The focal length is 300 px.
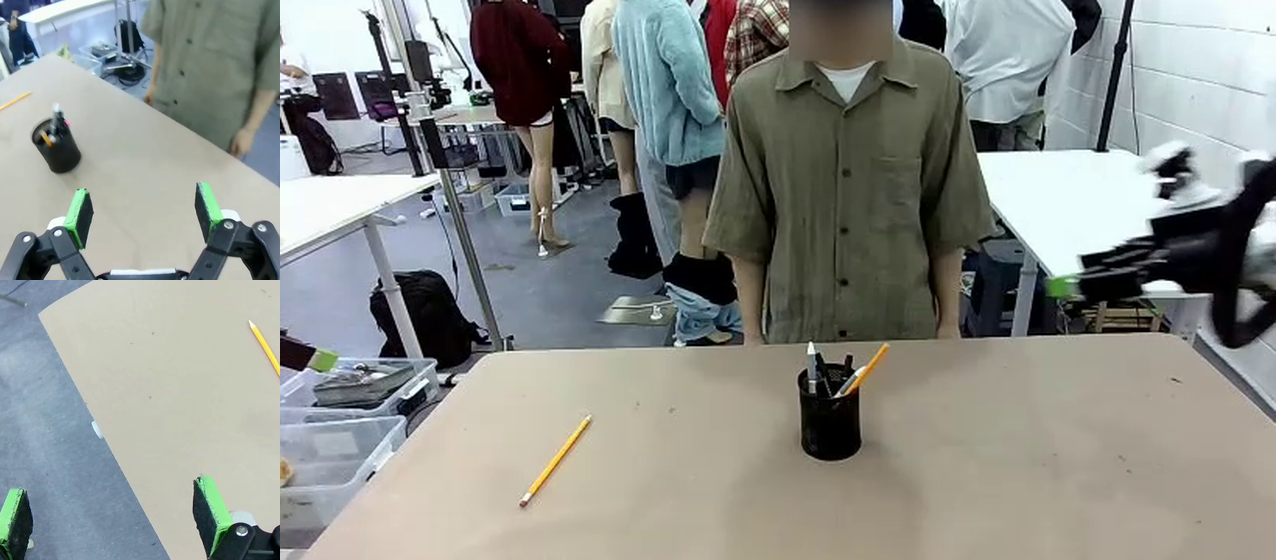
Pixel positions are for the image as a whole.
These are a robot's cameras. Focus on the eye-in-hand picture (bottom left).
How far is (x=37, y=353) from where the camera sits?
1.460m

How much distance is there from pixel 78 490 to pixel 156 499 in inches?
37.37

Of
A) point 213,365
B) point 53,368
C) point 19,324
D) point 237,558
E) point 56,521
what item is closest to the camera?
point 237,558

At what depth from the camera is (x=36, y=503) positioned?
1230 mm

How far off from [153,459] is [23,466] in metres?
1.084

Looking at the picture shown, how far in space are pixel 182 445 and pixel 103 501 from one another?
91.9cm

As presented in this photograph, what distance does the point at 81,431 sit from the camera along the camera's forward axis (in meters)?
1.307

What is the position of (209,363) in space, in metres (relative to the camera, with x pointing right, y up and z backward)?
(0.092, 0.073, -0.390)

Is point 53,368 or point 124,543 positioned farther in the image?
point 53,368

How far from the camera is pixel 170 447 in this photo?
1.196 feet

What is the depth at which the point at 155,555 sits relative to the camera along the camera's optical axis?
3.679 feet

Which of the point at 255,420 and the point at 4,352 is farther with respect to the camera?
the point at 4,352

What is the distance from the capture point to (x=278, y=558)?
0.306ft

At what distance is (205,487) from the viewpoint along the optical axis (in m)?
0.132

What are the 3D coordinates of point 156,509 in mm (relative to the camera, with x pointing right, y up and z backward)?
(21, -103, -344)

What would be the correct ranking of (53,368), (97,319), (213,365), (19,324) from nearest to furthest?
(213,365) → (97,319) → (53,368) → (19,324)

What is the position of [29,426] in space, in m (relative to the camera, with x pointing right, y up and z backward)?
(-0.508, -0.032, -1.343)

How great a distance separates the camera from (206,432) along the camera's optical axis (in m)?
0.365

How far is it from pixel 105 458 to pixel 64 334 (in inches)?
34.76

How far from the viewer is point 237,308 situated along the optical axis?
1.347 ft

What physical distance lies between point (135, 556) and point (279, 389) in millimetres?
970

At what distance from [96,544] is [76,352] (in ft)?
3.141
